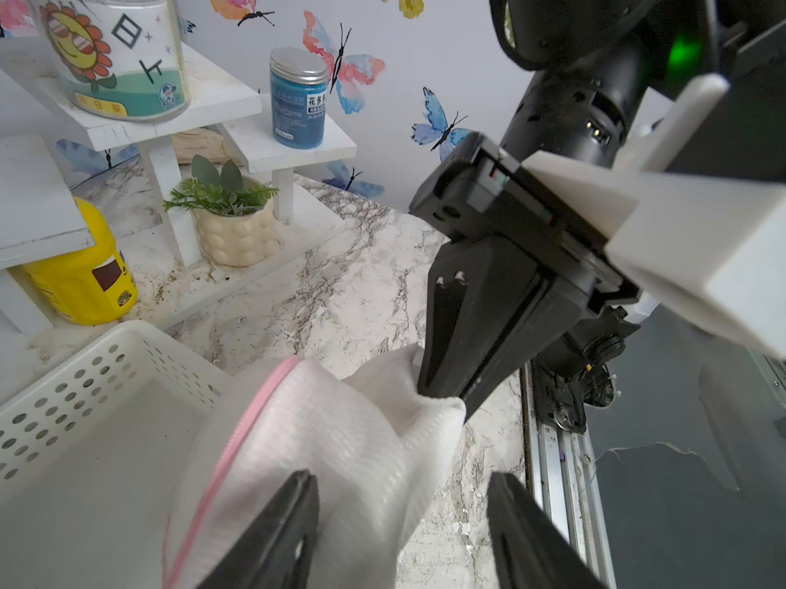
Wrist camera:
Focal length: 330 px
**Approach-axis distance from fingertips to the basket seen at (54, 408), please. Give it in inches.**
Estimated 5.7 in.

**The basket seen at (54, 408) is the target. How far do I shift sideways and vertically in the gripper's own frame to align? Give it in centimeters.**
Move the gripper 29.0 cm left and 11.2 cm down.

